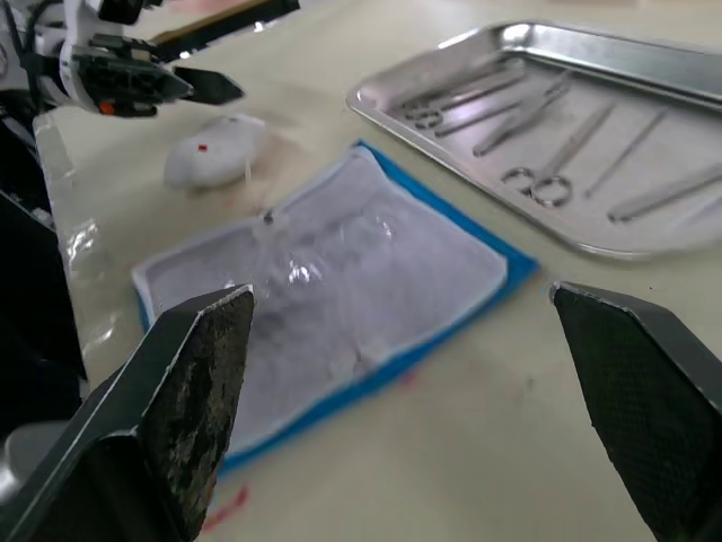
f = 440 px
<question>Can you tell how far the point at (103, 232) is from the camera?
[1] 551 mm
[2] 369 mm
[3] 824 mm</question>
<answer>[2]</answer>
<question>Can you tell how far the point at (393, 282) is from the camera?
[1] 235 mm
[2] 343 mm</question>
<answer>[1]</answer>
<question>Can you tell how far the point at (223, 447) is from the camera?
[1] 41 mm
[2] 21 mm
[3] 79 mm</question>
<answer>[3]</answer>
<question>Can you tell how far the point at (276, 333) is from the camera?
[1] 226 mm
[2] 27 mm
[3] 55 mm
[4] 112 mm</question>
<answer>[1]</answer>
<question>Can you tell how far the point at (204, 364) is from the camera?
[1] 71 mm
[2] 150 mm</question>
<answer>[1]</answer>
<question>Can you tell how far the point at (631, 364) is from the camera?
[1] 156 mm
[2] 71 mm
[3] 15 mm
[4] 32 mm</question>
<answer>[2]</answer>
